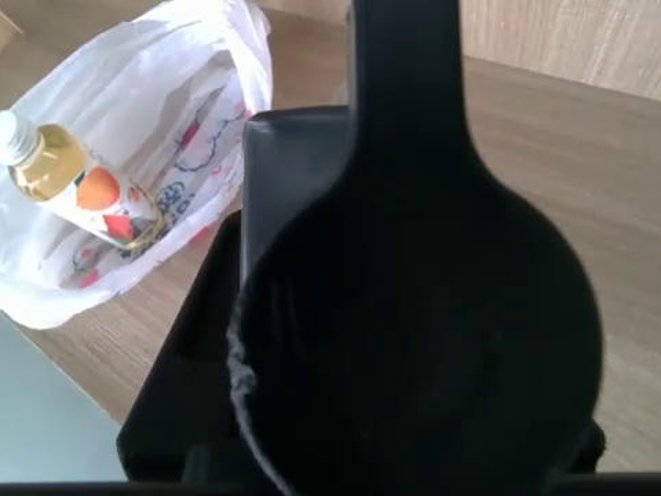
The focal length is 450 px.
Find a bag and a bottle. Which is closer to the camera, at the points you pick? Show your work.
Bag: pixel (154, 94), depth: about 50.4 cm
Bottle: pixel (62, 177), depth: about 37.0 cm
Compare the depths: 37.0 < 50.4
Closer: bottle
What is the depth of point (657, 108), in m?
0.382
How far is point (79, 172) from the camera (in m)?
0.378
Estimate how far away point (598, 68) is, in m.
0.386
